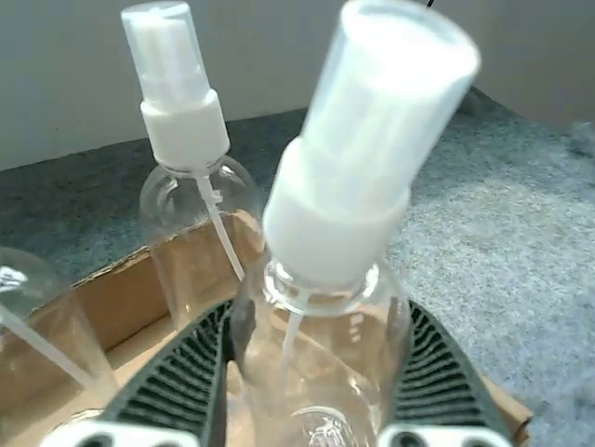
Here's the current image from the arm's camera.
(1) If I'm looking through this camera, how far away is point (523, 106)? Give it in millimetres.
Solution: 569
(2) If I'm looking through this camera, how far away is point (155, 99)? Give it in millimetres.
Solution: 115
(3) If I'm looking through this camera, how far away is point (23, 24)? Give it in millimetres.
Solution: 269
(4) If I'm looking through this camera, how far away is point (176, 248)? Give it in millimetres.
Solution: 145
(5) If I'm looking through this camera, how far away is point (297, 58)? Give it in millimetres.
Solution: 372
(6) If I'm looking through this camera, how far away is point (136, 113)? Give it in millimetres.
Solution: 334
